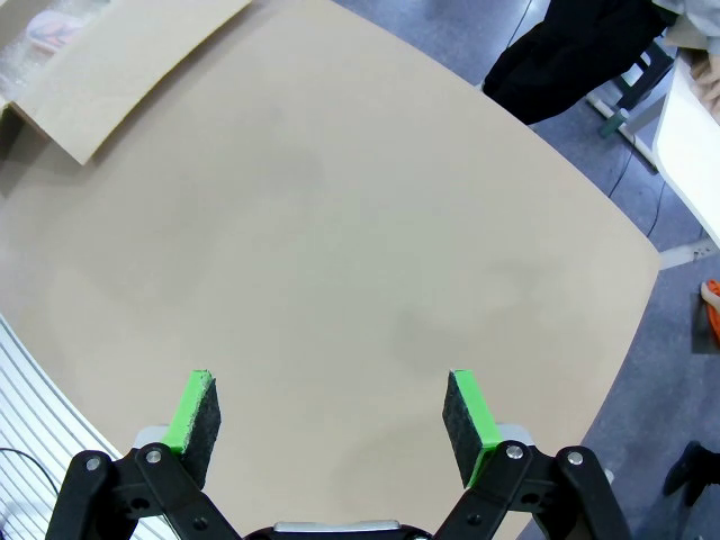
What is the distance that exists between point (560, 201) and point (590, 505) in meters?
0.455

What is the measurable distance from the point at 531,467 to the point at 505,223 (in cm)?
38.6

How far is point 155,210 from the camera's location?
391mm

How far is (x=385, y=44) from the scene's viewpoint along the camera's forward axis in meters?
0.464

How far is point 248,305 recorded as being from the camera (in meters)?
0.393

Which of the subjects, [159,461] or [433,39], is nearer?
[159,461]

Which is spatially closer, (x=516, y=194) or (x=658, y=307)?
(x=516, y=194)

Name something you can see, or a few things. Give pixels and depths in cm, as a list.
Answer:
- pinkish case (52, 24): 41.5 cm

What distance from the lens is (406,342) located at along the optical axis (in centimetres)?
40.5

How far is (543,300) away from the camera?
1.413ft

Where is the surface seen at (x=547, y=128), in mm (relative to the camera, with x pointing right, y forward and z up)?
(806, 1554, 646)

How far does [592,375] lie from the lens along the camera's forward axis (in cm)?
42.2

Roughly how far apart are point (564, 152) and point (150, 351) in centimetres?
170.8

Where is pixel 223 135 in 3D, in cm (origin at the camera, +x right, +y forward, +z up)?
(-15.3, 41.6, 15.8)

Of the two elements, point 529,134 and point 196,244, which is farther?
point 529,134

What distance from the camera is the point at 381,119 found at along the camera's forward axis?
1.449ft

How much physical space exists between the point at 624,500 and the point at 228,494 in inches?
67.47

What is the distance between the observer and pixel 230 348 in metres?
0.384
